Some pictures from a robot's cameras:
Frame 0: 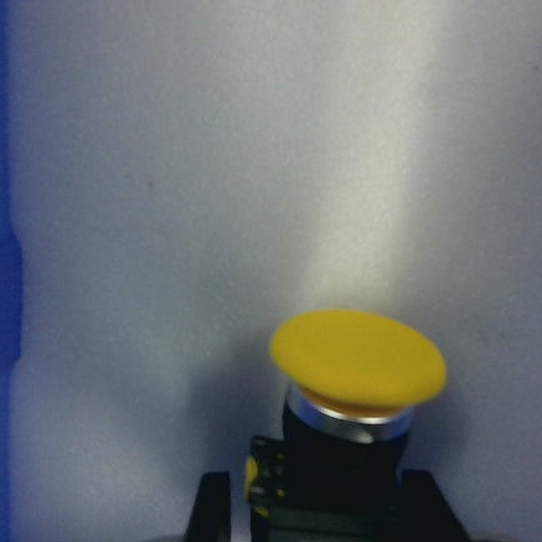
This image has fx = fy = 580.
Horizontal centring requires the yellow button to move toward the left.
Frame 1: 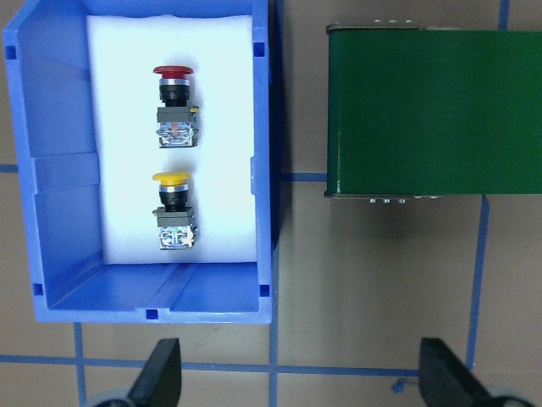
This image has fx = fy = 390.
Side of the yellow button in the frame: left.
